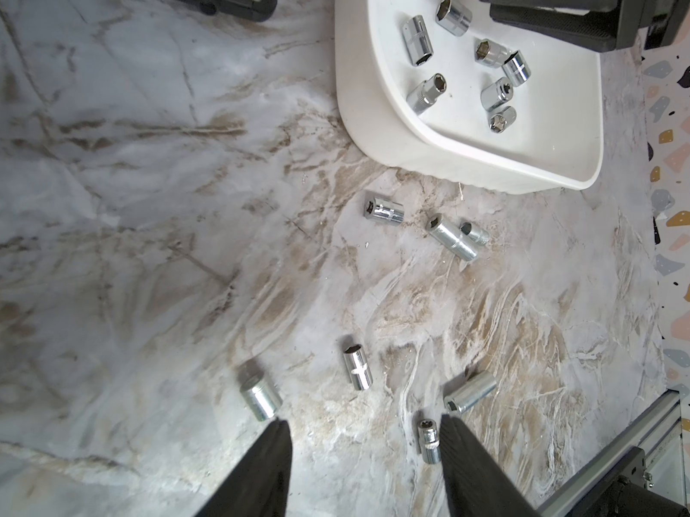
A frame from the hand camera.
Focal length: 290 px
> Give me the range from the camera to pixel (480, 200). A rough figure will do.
Depth: 26 cm.
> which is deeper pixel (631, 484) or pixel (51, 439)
I'd go with pixel (631, 484).
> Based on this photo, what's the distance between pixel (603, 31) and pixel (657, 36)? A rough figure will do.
3 cm
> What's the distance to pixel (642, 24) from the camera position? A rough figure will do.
Roughly 14 cm from the viewpoint.
